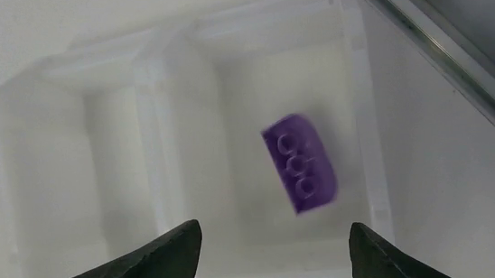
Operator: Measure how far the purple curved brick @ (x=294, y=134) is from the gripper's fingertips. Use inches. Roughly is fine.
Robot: I'd put it at 4 inches.
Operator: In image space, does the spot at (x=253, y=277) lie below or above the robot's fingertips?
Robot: In the image, the spot at (x=253, y=277) is below the robot's fingertips.
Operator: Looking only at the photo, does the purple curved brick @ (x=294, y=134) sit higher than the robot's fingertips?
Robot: Yes.
